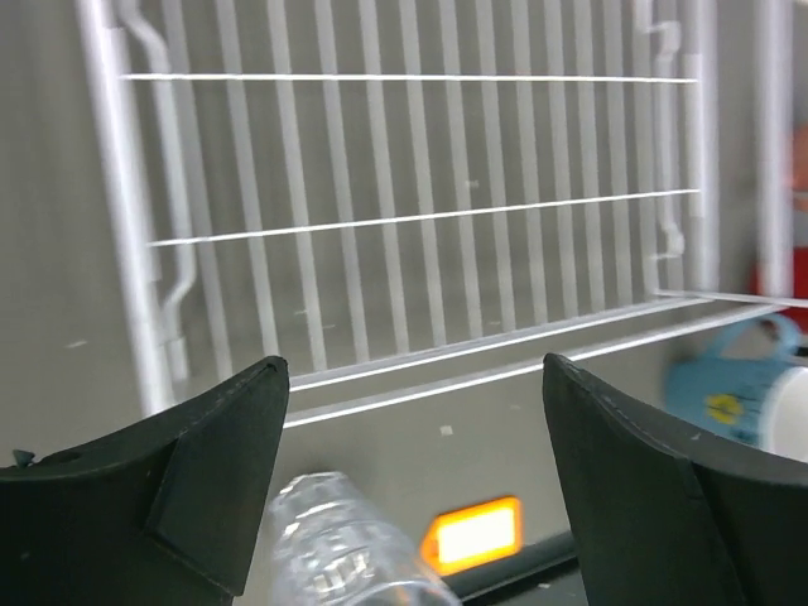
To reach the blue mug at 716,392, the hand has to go right.
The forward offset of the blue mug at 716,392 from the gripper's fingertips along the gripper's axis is 13 centimeters.
